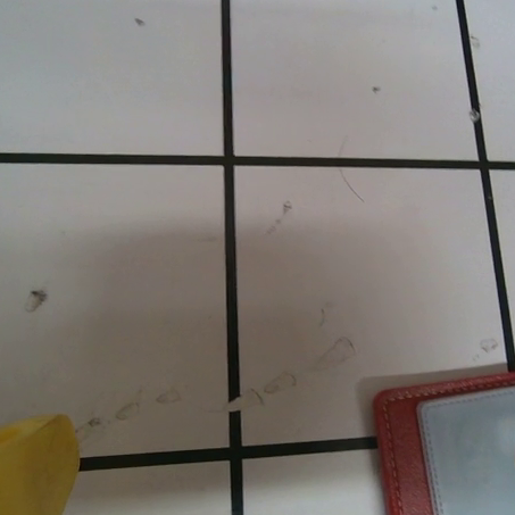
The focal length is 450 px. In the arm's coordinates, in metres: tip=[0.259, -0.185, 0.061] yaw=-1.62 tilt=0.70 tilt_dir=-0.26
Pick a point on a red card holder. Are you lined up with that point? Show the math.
Red card holder: pixel (410, 514)
Spot straight below the gripper: (267, 417)
Gap right in the picture ≈ 0.048 m
Gap up in the picture ≈ -0.032 m
Picture right, in the arm's axes = (cos(yaw), sin(yaw)) = (cos(-1.62), sin(-1.62)) = (-0.049, -0.999)
Picture up, in the arm's axes = (-sin(yaw), cos(yaw)) = (0.999, -0.049)
Move = gap right · picture right + gap up · picture up = 0.048 · (-0.049, -0.999) + (-0.032) · (0.999, -0.049) = (-0.034, -0.046) m
New position = tip + move = (0.259, -0.185) + (-0.034, -0.046) = (0.225, -0.231) m
Length of the move = √((-0.034)² + (-0.046)²) = 0.057 m
Lined up (within 0.02 m)? 0.057 ≥ 0.02, so no
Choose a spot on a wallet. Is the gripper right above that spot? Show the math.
Wallet: pixel (448, 434)
Spot straight below the gripper: (267, 417)
Gap right in the picture ≈ 0.062 m
Gap up in the picture ≈ -0.007 m
Picture right, in the arm's axes = (cos(yaw), sin(yaw)) = (cos(-1.62), sin(-1.62)) = (-0.049, -0.999)
Picture up, in the arm's axes = (-sin(yaw), cos(yaw)) = (0.999, -0.049)
Move = gap right · picture right + gap up · picture up = 0.062 · (-0.049, -0.999) + (-0.007) · (0.999, -0.049) = (-0.010, -0.062) m
New position = tip + move = (0.259, -0.185) + (-0.010, -0.062) = (0.249, -0.247) m
Length of the move = √((-0.010)² + (-0.062)²) = 0.063 m
Lined up (within 0.02 m)? 0.063 ≥ 0.02, so no
